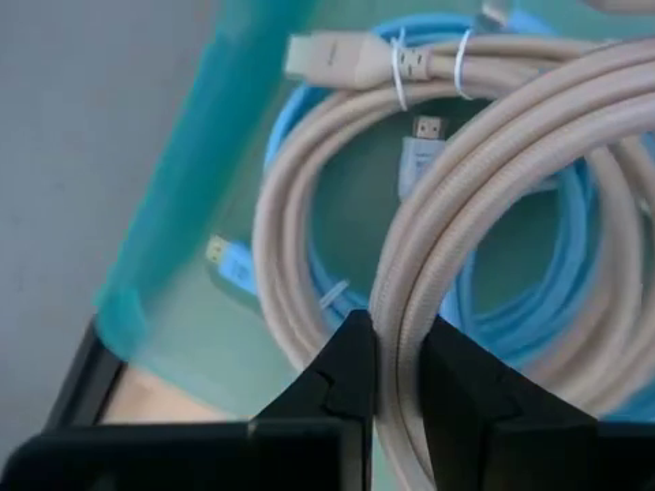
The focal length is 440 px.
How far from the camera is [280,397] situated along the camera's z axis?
0.067 m

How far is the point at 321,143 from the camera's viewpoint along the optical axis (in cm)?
16.4

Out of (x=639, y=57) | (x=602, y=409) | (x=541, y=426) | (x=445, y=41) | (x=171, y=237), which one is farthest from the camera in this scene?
(x=171, y=237)

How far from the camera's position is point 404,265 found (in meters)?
0.093

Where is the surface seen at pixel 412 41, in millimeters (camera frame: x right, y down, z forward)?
(31, -73, 157)

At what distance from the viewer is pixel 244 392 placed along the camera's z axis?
0.234 metres

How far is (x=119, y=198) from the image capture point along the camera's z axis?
0.751ft

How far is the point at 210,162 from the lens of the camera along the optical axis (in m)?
0.200

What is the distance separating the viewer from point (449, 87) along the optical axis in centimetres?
14.6

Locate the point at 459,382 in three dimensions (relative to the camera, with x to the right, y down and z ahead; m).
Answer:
(0.022, 0.022, 0.071)

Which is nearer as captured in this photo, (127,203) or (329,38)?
(329,38)

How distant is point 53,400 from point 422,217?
25.9 centimetres

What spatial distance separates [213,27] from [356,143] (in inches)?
3.38

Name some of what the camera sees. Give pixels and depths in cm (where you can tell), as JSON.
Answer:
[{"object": "beige coil", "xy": [418, 292], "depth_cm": 9.3}, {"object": "coiled beige USB cable", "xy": [511, 152]}]

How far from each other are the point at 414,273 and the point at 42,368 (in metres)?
0.253

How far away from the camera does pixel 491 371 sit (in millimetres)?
72

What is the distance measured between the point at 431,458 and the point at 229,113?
15.9 centimetres

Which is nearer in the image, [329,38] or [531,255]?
[329,38]
